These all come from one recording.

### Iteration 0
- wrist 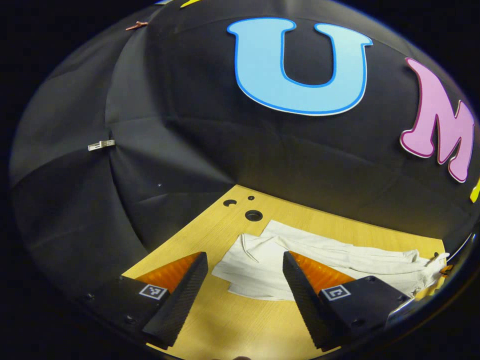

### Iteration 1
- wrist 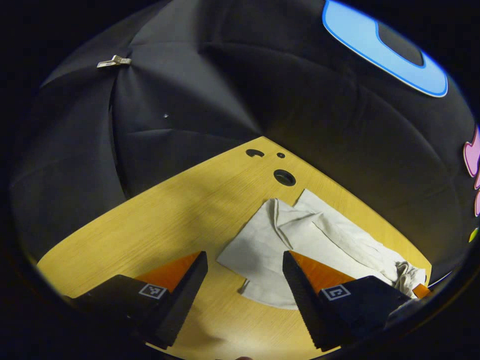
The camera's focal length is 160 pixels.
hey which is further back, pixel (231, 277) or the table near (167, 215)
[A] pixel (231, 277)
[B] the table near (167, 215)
[B]
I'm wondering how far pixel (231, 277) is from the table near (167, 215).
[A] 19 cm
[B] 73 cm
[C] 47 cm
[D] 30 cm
[A]
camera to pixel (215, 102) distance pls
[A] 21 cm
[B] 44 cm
[B]
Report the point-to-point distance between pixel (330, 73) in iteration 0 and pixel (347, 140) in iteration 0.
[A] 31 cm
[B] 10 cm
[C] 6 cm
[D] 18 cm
[D]
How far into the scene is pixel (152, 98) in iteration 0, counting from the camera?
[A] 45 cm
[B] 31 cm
[A]
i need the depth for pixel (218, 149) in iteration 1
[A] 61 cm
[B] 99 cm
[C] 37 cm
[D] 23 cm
[A]
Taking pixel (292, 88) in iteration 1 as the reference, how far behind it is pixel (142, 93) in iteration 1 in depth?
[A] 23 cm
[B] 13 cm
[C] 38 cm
[B]
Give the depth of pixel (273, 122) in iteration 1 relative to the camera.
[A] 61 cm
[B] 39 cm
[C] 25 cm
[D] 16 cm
[B]
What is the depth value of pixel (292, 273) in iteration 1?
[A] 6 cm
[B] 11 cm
[B]
